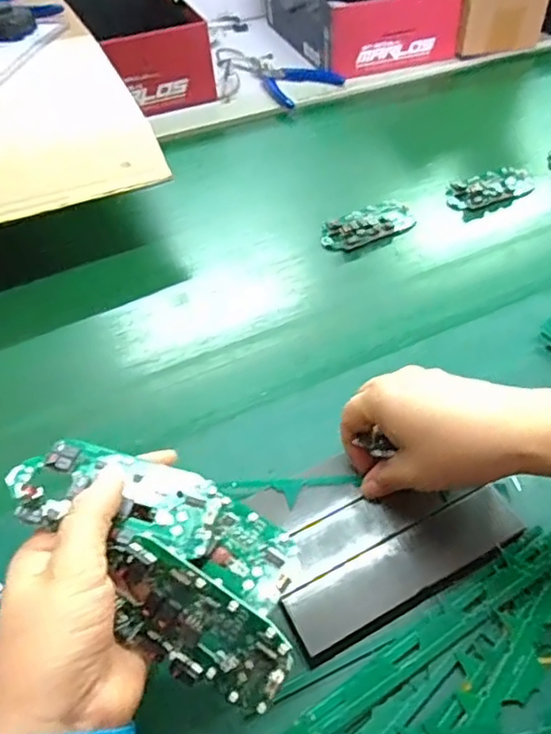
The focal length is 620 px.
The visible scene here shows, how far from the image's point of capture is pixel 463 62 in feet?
2.683

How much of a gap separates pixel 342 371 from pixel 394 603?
17.7 centimetres

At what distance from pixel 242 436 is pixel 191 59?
0.502 metres

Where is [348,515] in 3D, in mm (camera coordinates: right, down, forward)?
(45, 91, 382)

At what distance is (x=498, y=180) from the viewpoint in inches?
24.52

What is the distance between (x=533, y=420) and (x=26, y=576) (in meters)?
0.239

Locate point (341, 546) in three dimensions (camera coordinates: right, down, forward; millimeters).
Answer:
(39, 105, 369)

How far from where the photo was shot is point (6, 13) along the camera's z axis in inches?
25.66

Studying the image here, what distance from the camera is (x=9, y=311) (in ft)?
1.868

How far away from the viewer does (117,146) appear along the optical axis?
55.4 cm

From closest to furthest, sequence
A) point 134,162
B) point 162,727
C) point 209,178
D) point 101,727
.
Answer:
point 101,727
point 162,727
point 134,162
point 209,178

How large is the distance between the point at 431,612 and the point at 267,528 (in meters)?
0.112

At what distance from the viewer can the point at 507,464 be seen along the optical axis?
0.984 ft

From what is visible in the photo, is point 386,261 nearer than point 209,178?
Yes

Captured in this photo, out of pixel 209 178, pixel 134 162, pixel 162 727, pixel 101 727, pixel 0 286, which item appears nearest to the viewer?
pixel 101 727

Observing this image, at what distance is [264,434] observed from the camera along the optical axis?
436mm

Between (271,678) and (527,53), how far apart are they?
875 mm

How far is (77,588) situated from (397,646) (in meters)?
0.176

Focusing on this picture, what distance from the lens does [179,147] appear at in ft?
2.528

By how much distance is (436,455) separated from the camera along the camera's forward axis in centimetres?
31.4

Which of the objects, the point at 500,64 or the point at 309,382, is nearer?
the point at 309,382

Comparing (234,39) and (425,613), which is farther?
(234,39)

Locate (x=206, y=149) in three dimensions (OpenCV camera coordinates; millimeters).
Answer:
(-84, -271, 775)
